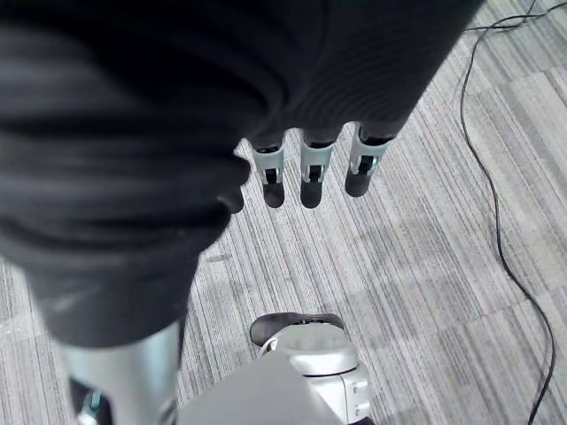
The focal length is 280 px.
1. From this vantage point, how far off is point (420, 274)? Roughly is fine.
I'd estimate 59 cm.
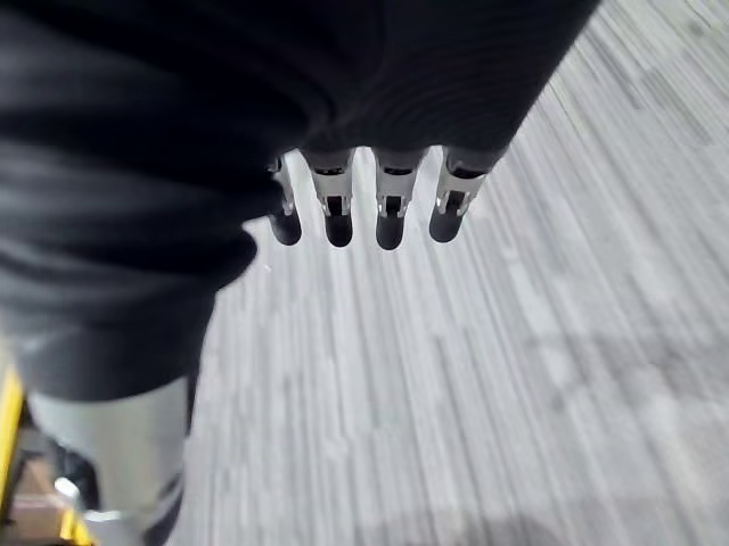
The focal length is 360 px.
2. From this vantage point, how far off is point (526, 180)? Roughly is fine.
I'd estimate 79 cm.
